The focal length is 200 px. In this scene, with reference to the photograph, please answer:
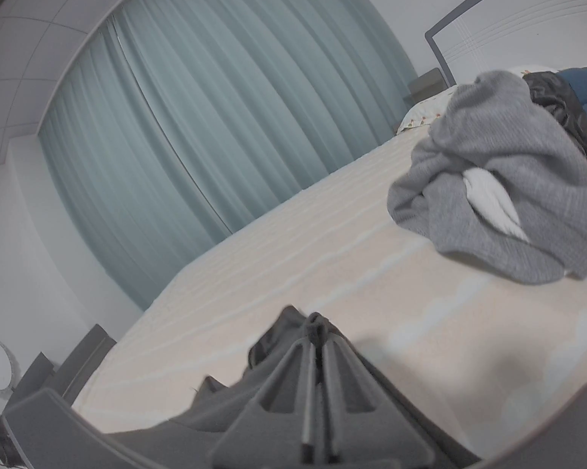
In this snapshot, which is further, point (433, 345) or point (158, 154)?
point (158, 154)

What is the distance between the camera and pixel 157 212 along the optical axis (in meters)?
1.405

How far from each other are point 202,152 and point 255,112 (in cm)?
43.4

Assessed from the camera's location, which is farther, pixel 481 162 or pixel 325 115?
pixel 325 115

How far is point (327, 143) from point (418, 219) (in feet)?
3.689

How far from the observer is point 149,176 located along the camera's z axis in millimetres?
1295

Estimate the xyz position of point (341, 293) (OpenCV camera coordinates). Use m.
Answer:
(0.046, 0.058, 0.182)

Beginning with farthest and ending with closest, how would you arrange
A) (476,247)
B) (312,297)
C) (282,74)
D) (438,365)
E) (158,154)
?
(158,154)
(282,74)
(312,297)
(476,247)
(438,365)

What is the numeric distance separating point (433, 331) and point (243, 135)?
132.3 centimetres

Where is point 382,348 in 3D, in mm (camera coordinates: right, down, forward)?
(57, 75, 109)

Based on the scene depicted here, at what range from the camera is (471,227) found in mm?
106

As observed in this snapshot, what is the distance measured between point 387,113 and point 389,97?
0.123 metres

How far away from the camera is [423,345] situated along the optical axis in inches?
3.65

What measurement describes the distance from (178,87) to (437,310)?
1623mm

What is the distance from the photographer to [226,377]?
16.5cm

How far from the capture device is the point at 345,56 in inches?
38.48

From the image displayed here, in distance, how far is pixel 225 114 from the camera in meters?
1.104

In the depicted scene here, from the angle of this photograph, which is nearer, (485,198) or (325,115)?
(485,198)

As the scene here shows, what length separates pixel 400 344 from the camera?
10.3 cm

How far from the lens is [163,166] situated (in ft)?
4.134

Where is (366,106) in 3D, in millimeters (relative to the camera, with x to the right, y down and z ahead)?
(461, -843, 1093)

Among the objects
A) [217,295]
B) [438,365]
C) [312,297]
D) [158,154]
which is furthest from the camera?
[158,154]

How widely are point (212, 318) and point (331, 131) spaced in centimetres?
120.4
